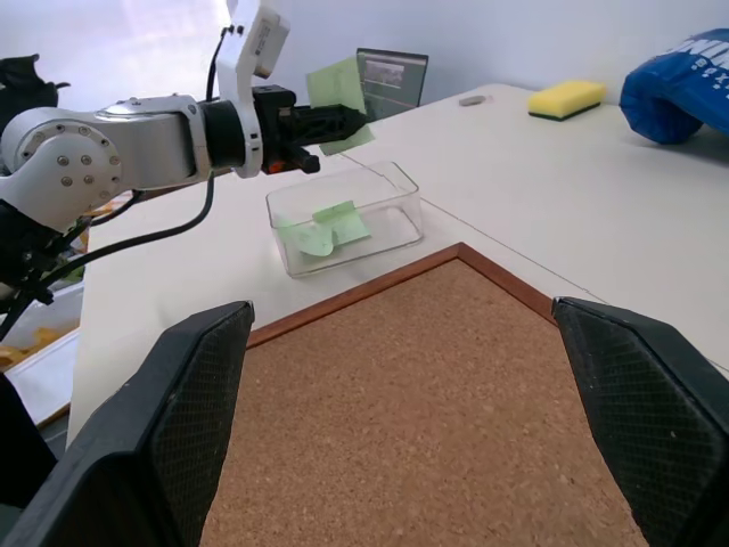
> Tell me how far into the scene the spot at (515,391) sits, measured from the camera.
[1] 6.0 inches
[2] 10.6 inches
[2]
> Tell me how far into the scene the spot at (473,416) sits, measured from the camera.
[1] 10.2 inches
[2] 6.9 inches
[1]
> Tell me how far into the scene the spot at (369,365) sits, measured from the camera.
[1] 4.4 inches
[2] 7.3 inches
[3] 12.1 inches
[3]
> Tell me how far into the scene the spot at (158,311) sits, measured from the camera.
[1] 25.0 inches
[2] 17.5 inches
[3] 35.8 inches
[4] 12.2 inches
[2]
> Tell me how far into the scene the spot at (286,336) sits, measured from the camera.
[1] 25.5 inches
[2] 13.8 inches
[2]
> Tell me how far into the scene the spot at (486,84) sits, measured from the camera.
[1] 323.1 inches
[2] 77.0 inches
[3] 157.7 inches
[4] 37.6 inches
[4]
